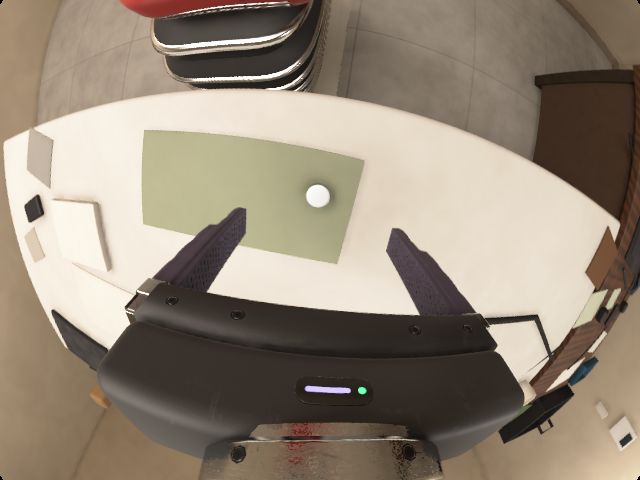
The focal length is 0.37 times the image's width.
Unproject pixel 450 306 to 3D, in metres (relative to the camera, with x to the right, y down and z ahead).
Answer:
(0.066, 0.034, 0.106)

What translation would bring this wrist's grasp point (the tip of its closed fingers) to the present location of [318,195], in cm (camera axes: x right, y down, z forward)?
(-0.1, -4.9, 10.1)

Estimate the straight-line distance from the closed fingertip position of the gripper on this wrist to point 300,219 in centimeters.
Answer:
13.2

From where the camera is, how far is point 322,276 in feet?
1.24

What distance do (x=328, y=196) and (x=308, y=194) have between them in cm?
2.6

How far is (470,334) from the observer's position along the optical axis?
0.07 metres

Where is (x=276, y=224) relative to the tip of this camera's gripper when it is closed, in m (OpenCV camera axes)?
(-0.061, -0.014, 0.130)

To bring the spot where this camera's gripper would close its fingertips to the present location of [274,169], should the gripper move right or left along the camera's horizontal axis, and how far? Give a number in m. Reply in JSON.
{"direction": "left", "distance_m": 0.060}

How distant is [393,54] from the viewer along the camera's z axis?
803 millimetres

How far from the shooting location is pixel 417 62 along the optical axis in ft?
2.66

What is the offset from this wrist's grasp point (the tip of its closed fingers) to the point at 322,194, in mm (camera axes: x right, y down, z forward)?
(4, -51, 100)

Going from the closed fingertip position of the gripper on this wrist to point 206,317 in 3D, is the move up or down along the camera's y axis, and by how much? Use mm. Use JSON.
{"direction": "down", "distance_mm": 32}

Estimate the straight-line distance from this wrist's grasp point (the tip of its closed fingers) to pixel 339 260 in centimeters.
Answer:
16.5

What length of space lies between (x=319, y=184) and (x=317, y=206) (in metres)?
0.03

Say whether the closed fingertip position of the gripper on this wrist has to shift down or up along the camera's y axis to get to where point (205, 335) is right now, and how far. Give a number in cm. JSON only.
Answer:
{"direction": "down", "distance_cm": 3.6}

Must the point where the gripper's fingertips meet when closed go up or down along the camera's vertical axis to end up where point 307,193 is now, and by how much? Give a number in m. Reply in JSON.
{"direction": "up", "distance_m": 0.052}

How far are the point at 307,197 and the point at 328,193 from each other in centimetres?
2.8

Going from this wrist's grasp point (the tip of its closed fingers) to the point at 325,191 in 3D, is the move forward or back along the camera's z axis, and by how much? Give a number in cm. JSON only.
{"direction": "forward", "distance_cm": 9.9}

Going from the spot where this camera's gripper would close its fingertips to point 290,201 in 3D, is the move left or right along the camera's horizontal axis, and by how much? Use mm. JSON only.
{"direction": "left", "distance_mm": 39}

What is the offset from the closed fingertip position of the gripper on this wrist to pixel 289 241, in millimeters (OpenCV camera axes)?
(-44, 11, 141)
